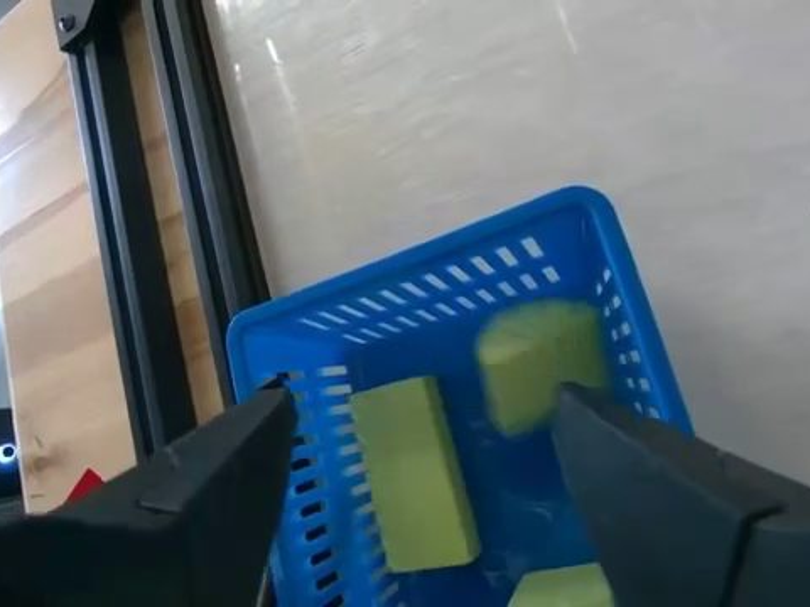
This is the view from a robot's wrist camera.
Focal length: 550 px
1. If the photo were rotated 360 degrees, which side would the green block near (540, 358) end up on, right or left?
right
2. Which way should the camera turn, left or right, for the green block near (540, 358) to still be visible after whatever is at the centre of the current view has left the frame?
right
